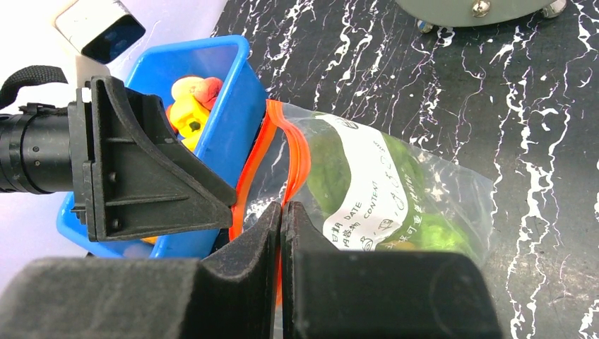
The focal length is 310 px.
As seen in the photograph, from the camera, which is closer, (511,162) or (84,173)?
(84,173)

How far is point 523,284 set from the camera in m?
0.308

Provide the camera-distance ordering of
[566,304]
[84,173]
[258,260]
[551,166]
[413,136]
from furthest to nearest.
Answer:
[413,136] → [551,166] → [566,304] → [84,173] → [258,260]

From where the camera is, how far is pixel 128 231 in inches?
7.69

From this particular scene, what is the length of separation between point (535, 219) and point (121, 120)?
0.393m

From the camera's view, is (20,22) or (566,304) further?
(20,22)

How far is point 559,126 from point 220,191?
379mm

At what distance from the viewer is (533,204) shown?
1.079 feet

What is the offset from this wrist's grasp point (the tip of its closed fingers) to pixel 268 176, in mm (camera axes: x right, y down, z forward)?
(-45, -10, 367)

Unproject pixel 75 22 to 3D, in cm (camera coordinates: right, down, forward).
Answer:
(-14.4, -9.6, 19.4)

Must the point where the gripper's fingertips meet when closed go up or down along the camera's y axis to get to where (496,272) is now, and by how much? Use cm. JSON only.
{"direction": "down", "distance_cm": 8.9}

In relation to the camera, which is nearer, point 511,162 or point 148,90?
point 511,162

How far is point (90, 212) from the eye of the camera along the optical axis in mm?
183

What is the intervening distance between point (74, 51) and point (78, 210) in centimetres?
10.0

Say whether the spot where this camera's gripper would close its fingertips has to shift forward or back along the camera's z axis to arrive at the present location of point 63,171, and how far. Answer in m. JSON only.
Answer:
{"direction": "forward", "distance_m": 0.048}

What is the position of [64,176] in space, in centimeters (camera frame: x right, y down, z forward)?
(-15.5, 0.2, 19.9)

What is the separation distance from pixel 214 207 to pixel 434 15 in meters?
0.402

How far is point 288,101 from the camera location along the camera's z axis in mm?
557

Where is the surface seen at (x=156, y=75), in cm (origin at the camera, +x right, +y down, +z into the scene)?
(-29.9, -20.3, 63.5)

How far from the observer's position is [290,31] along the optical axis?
0.629 m

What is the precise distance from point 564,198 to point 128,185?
16.02 inches

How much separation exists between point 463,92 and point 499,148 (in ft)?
0.306

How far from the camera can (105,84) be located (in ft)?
0.585

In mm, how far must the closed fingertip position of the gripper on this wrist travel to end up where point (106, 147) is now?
120

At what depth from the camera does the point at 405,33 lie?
492mm

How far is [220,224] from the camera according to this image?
213 millimetres

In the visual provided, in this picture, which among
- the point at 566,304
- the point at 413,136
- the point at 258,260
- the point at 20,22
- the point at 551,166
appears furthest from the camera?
the point at 20,22
